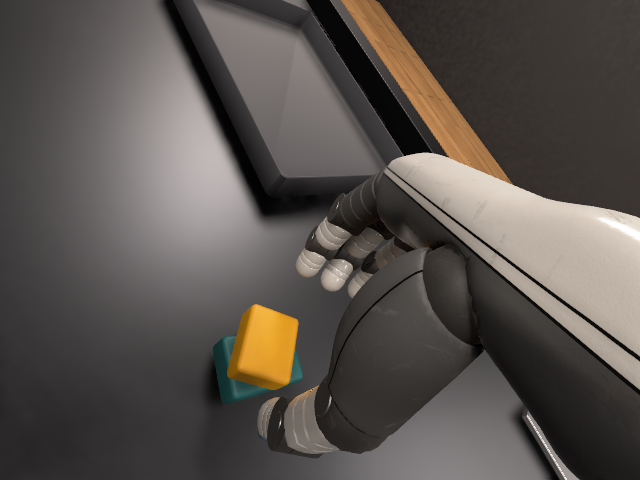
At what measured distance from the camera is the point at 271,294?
1.053ft

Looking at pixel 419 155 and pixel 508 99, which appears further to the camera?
pixel 508 99

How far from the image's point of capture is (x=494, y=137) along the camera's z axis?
13.045 ft

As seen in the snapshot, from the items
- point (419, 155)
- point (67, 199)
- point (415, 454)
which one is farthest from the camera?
point (415, 454)

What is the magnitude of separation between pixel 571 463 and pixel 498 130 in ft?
14.95

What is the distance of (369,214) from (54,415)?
219mm

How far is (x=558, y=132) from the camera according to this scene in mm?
3527

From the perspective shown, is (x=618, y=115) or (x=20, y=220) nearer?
(x=20, y=220)

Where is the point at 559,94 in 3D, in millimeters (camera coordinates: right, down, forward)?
(2464, -1497, 3473)

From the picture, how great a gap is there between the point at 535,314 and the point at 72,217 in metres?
0.30

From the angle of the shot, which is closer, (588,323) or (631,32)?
(588,323)

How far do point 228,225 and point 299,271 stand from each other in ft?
0.36

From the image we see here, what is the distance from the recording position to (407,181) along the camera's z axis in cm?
14.0

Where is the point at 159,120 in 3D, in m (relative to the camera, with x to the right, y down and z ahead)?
(-0.168, -0.125, 0.354)

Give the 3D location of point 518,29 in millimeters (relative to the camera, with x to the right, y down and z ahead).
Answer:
(2142, -2271, 3643)

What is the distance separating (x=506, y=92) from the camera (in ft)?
12.52

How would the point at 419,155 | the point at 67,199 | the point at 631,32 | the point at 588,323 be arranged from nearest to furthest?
the point at 588,323
the point at 419,155
the point at 67,199
the point at 631,32

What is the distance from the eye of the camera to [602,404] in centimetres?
6.2

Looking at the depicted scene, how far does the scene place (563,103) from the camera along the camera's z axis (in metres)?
3.46

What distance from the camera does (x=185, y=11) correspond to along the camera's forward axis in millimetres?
449

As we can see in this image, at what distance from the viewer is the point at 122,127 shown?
0.32 meters

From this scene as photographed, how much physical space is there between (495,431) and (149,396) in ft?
1.24

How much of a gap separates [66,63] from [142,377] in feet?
1.01
